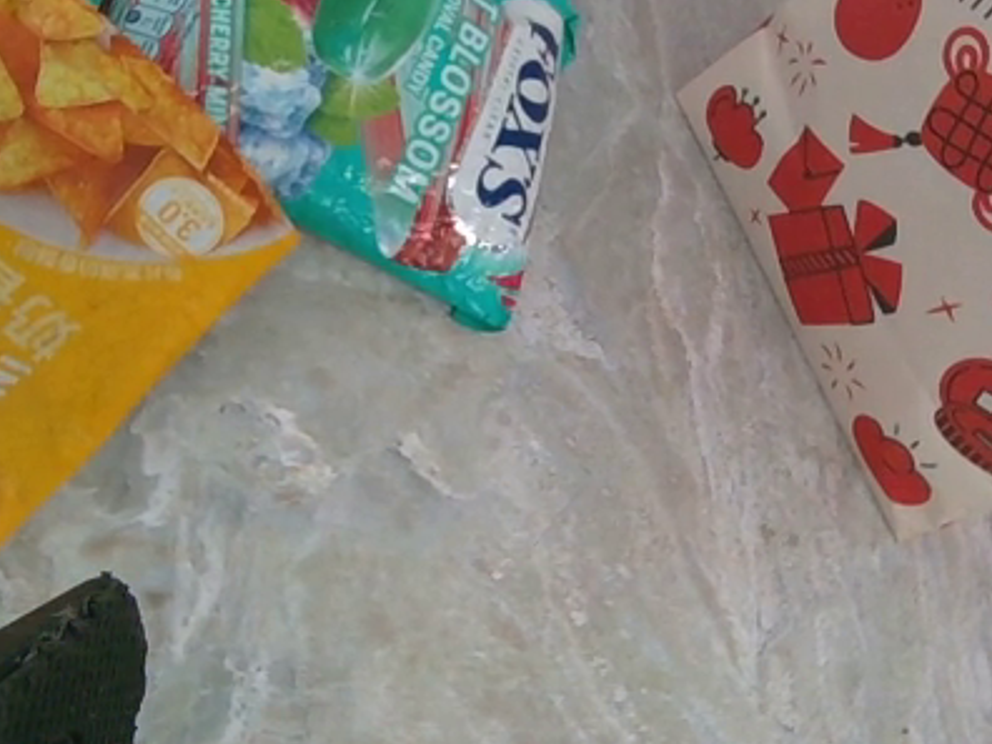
From the camera, which is not to the left of the other, the teal packet located at column 382, row 66 or the yellow-orange chip packet located at column 31, row 221?
the teal packet

Would pushing the yellow-orange chip packet located at column 31, row 221 toward the gripper mean moving it rightward in the camera's view?
yes

From the wrist camera's view, if the gripper slides left, is it moving toward or away from the teal packet located at column 382, row 66?
toward

